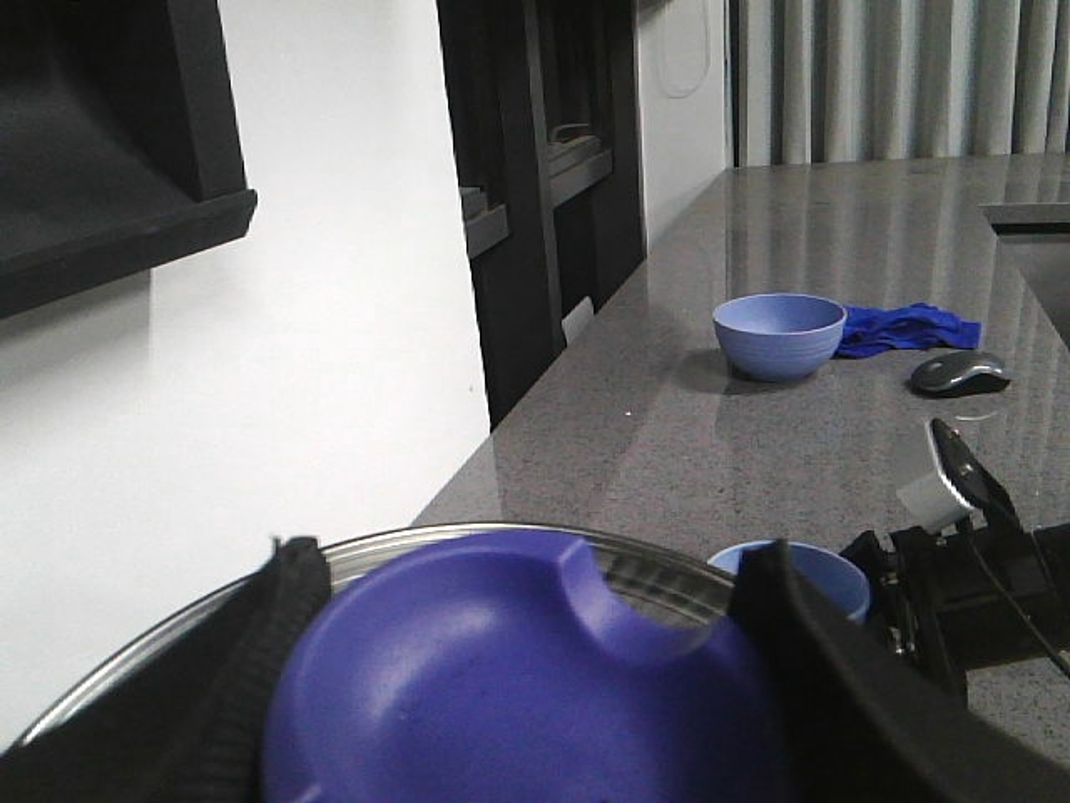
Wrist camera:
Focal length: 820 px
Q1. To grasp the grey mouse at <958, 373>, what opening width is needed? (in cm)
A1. 4.7 cm

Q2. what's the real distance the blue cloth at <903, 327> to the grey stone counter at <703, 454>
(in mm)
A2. 370 mm

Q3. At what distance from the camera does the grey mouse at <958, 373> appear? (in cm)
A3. 84.7 cm

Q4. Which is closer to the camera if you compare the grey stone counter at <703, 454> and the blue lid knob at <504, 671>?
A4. The blue lid knob

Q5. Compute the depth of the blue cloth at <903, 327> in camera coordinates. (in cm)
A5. 99.1 cm

